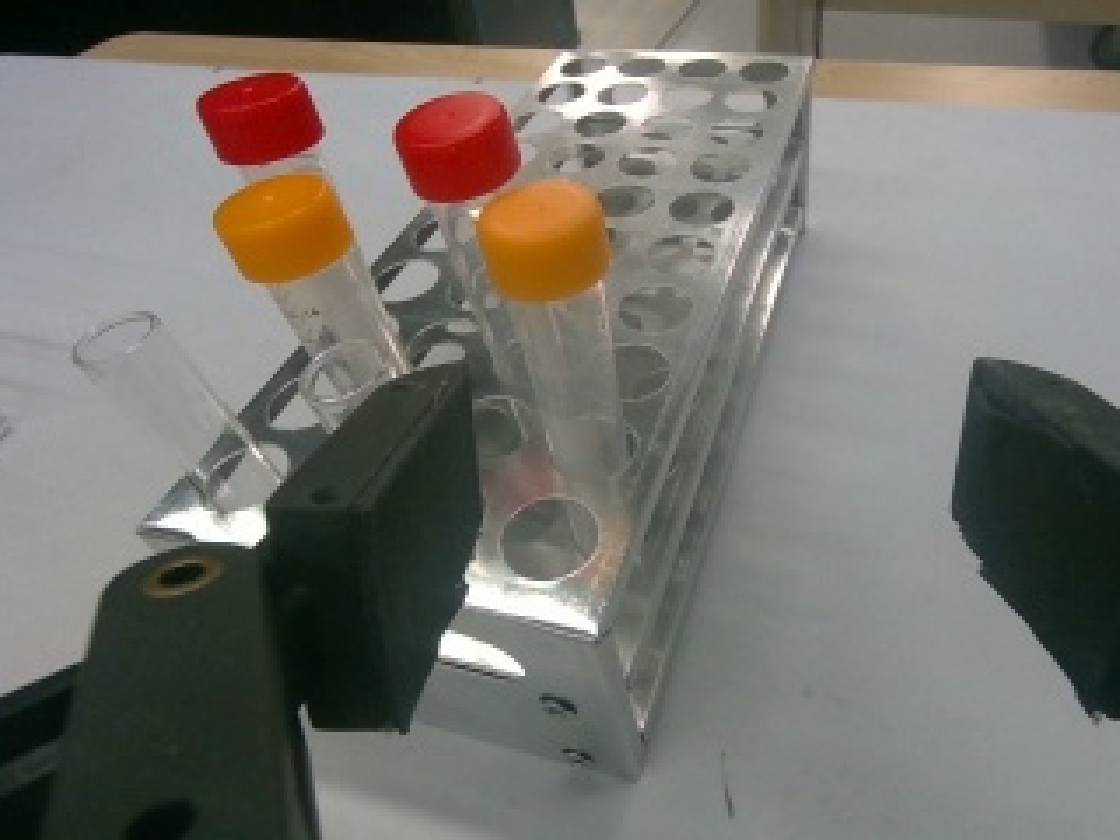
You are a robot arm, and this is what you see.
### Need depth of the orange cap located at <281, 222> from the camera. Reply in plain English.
From the viewpoint of this photo, the orange cap located at <281, 222> is 5.1 inches away.

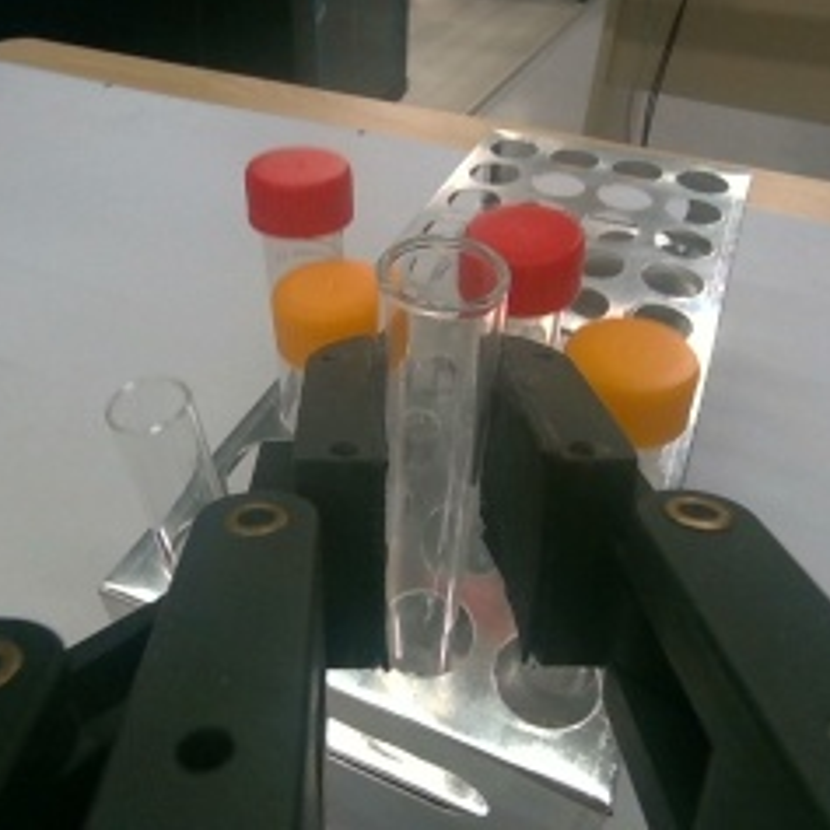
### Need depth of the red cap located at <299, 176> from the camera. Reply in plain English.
From the viewpoint of this photo, the red cap located at <299, 176> is 5.7 inches away.

